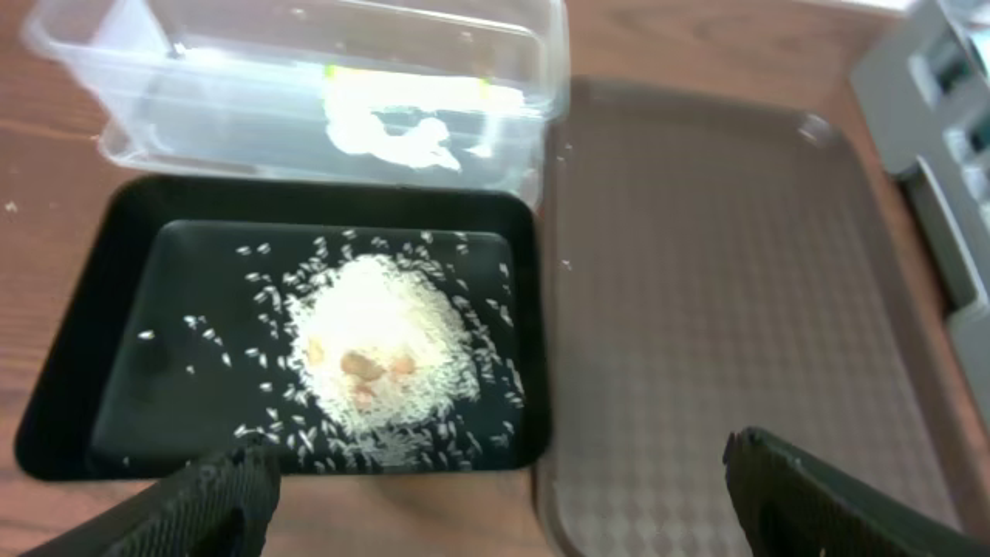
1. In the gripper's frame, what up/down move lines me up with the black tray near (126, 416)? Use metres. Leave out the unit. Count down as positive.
0.126
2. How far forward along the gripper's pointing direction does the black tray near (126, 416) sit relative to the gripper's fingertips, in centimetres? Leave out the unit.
15.2
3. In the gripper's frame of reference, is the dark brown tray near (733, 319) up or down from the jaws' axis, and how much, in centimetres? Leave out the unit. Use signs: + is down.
12.1
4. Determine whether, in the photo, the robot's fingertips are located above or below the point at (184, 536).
above
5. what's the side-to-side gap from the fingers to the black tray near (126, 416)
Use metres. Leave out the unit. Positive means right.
-0.216
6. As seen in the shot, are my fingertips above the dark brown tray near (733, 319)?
no
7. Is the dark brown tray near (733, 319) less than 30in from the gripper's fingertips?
yes
